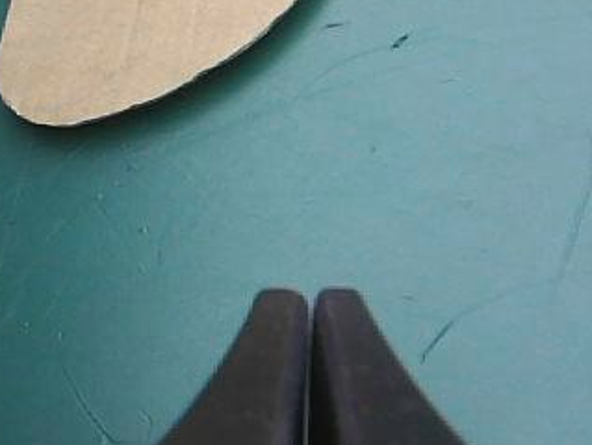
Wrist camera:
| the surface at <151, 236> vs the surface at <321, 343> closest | surface at <321, 343> |
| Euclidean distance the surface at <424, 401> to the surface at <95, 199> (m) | 0.150 |
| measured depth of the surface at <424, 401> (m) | 0.093 |
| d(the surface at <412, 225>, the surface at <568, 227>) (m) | 0.037 |
